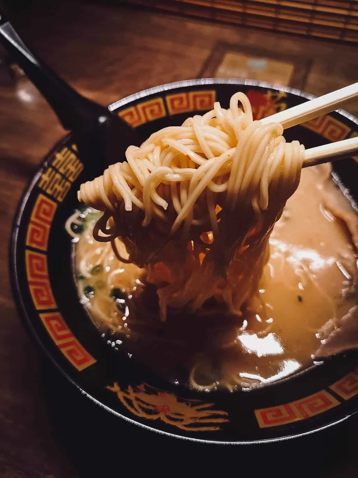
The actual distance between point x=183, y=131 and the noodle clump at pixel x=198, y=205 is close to 1.4 in.
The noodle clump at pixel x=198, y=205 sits 10.4 in from the camera.
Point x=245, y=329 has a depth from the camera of 13.0 in.
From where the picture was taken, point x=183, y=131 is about 10.7 in away.
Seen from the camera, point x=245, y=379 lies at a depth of 12.2 in.
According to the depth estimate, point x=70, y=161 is 14.0 in from the camera.
